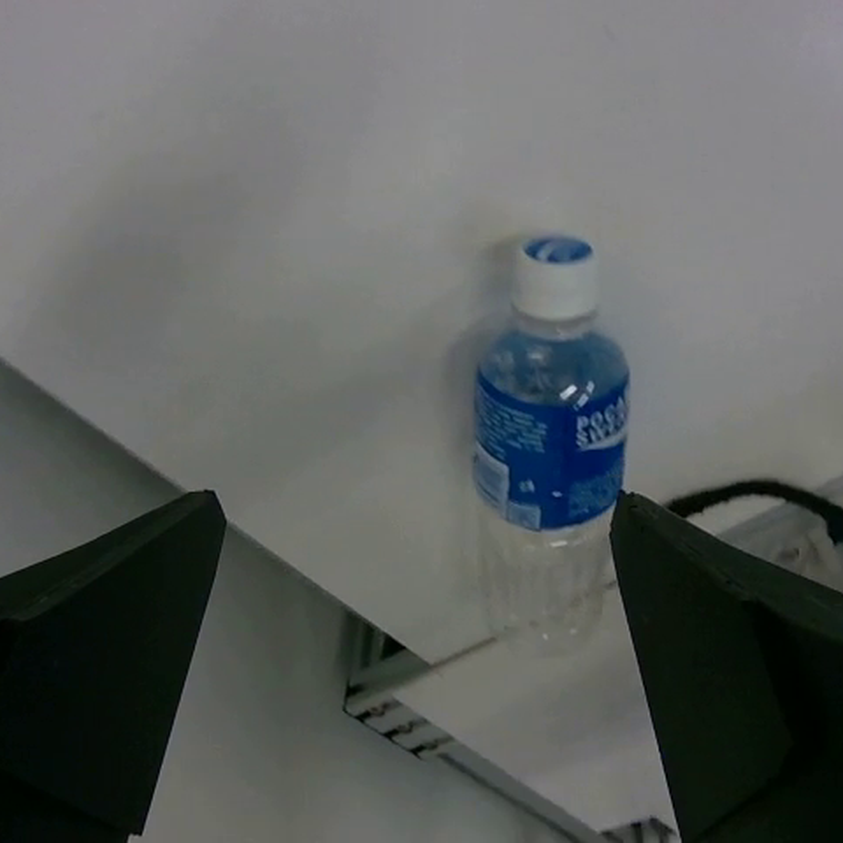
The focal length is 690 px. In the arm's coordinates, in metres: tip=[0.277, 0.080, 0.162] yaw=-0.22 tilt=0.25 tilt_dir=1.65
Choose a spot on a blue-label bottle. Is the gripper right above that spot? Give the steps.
Blue-label bottle: pixel (554, 439)
Where the gripper would land: (451, 237)
Offset right in the image ≈ 0.043 m
Offset up in the image ≈ -0.058 m
Image right, in the arm's axes = (cos(yaw), sin(yaw)) = (cos(-0.22), sin(-0.22)) = (0.976, -0.218)
Image up, in the arm's axes = (-sin(yaw), cos(yaw)) = (0.218, 0.976)
Move = offset right * image right + offset up * image up = 0.043 * (0.976, -0.218) + (-0.058) * (0.218, 0.976) = (0.029, -0.066) m
New position = tip + move = (0.277, 0.080) + (0.029, -0.066) = (0.306, 0.014) m
Length of the move = sqrt(0.029^2 + (-0.066)^2) = 0.072 m
Lined up (within 0.02 m)? 0.072 >= 0.02, so no
